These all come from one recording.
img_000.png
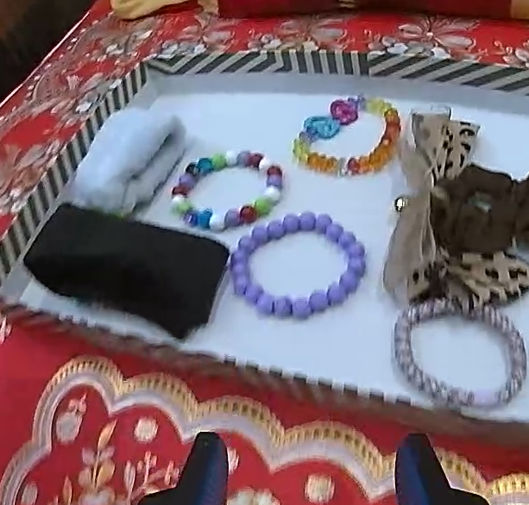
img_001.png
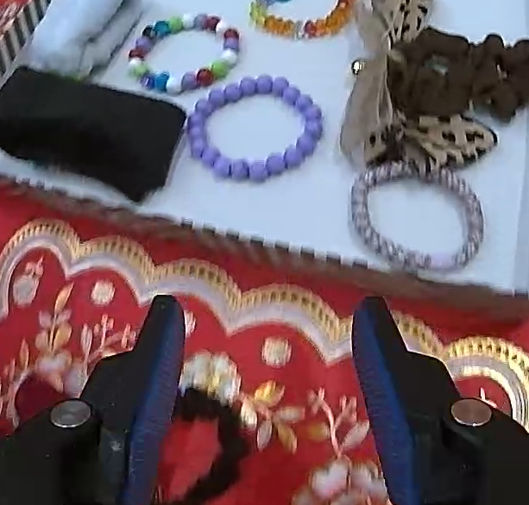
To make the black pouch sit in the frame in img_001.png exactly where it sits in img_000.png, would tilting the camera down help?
no
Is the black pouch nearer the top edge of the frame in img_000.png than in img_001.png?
no
